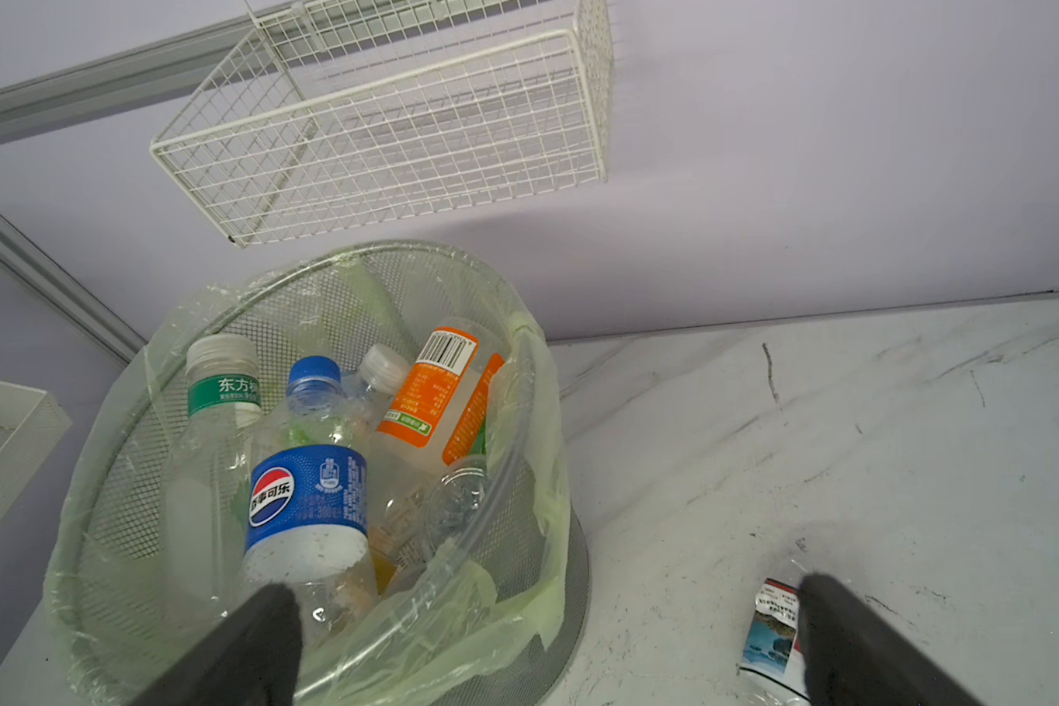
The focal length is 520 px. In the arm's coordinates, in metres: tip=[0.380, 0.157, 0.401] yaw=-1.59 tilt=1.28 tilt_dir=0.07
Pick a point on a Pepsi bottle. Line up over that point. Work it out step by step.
Pepsi bottle: pixel (303, 493)
Going straight down, the gripper lands: below the picture
Offset right in the picture ≈ -0.148 m
Offset up in the picture ≈ 0.088 m
Picture right, in the arm's axes = (cos(yaw), sin(yaw)) = (cos(-1.59), sin(-1.59)) = (-0.019, -1.000)
Picture up, in the arm's axes = (-sin(yaw), cos(yaw)) = (1.000, -0.019)
Move = offset right × picture right + offset up × picture up = -0.148 × (-0.019, -1.000) + 0.088 × (1.000, -0.019) = (0.091, 0.146) m
Target = tip + move = (0.380, 0.157) + (0.091, 0.146) = (0.471, 0.303) m
Distance to move = √(0.091² + 0.146²) = 0.172 m
Already lined up (within 0.02 m)? 0.172 ≥ 0.02, so no
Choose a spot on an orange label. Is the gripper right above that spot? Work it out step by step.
Orange label: pixel (442, 388)
Going straight down, the gripper lands: below the picture
Offset right in the picture ≈ -0.105 m
Offset up in the picture ≈ 0.169 m
Picture right, in the arm's axes = (cos(yaw), sin(yaw)) = (cos(-1.59), sin(-1.59)) = (-0.019, -1.000)
Picture up, in the arm's axes = (-sin(yaw), cos(yaw)) = (1.000, -0.019)
Move = offset right × picture right + offset up × picture up = -0.105 × (-0.019, -1.000) + 0.169 × (1.000, -0.019) = (0.171, 0.102) m
Target = tip + move = (0.380, 0.157) + (0.171, 0.102) = (0.551, 0.259) m
Distance to move = √(0.171² + 0.102²) = 0.199 m
Lined up (within 0.02 m)? 0.199 ≥ 0.02, so no
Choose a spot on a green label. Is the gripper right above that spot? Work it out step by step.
Green label: pixel (221, 388)
Going straight down, the gripper lands: below the picture
Offset right in the picture ≈ -0.235 m
Offset up in the picture ≈ 0.165 m
Picture right, in the arm's axes = (cos(yaw), sin(yaw)) = (cos(-1.59), sin(-1.59)) = (-0.019, -1.000)
Picture up, in the arm's axes = (-sin(yaw), cos(yaw)) = (1.000, -0.019)
Move = offset right × picture right + offset up × picture up = -0.235 × (-0.019, -1.000) + 0.165 × (1.000, -0.019) = (0.169, 0.232) m
Target = tip + move = (0.380, 0.157) + (0.169, 0.232) = (0.549, 0.389) m
Distance to move = √(0.169² + 0.232²) = 0.287 m
Lined up (within 0.02 m)? 0.287 ≥ 0.02, so no
